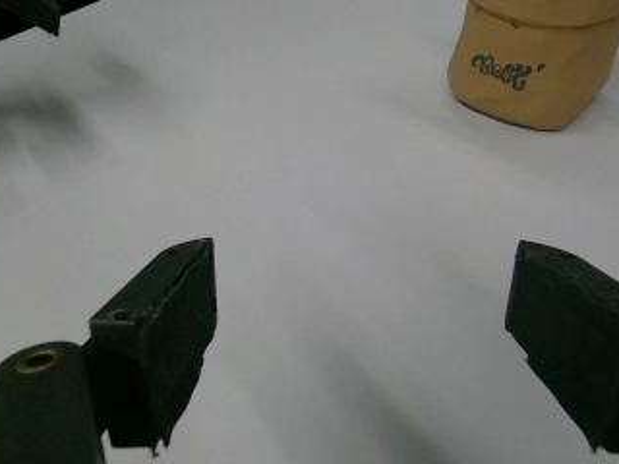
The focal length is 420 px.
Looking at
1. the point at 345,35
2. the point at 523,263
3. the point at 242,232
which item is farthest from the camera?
the point at 345,35

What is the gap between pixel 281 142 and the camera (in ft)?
0.850

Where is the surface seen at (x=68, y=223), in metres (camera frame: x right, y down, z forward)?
(-0.142, -0.005, 0.249)

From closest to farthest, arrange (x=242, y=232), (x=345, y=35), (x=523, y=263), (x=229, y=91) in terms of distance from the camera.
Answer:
(x=523, y=263) → (x=242, y=232) → (x=229, y=91) → (x=345, y=35)

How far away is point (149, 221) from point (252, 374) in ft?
0.377

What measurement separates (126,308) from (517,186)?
0.190 metres

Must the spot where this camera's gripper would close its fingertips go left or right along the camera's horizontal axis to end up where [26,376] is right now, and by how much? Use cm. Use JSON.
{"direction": "left", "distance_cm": 5.2}

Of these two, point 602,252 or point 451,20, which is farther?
point 451,20

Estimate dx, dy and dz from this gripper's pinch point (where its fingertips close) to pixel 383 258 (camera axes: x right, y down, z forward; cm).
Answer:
(2.2, 0.3, 7.8)

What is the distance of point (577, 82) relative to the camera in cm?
20.0

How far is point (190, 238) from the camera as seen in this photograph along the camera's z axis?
0.221m

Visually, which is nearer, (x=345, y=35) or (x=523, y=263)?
(x=523, y=263)

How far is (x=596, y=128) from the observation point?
217 millimetres

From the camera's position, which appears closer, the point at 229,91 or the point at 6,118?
the point at 229,91

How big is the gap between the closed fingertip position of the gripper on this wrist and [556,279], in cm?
4.8

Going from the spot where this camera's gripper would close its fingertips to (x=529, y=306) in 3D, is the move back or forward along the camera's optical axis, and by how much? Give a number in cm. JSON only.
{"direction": "back", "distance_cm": 2.3}

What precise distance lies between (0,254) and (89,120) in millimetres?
127

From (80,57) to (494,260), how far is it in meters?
0.420

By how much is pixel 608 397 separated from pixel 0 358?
234mm

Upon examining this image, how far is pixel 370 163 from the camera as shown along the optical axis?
0.232 m

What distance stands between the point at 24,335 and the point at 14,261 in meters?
0.056

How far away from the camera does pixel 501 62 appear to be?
209mm

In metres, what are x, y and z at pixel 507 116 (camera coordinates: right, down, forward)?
(0.109, -0.063, 0.227)

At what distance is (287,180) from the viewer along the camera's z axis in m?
0.235

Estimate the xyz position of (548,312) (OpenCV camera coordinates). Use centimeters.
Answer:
(4.8, 1.6, 8.3)

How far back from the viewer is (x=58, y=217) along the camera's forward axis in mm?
255

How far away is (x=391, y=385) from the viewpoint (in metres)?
0.153
